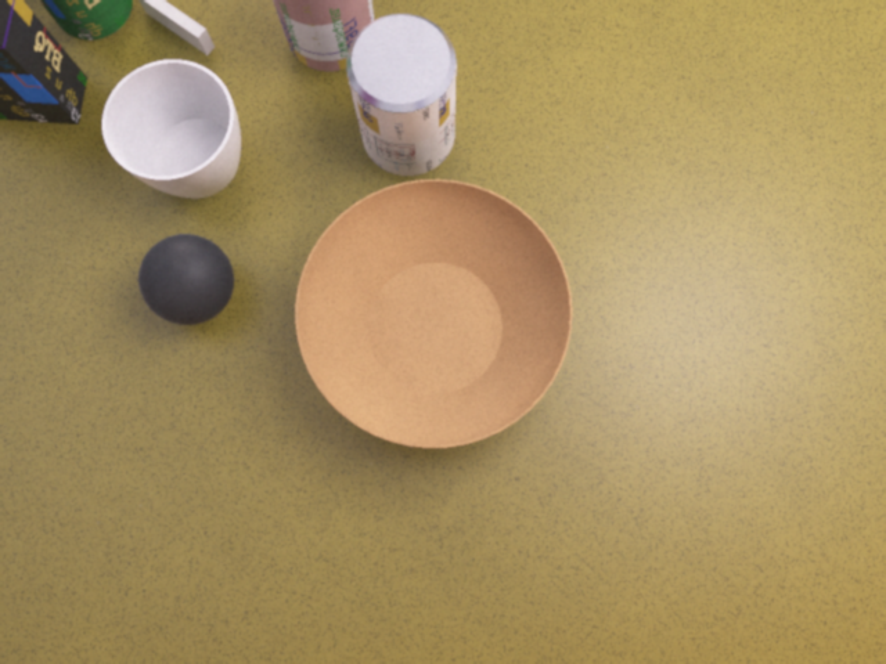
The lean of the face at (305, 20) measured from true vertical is 0°.
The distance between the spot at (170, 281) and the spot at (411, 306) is 173 millimetres.
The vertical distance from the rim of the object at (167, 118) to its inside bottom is 62 millimetres.
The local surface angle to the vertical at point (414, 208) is 35°.
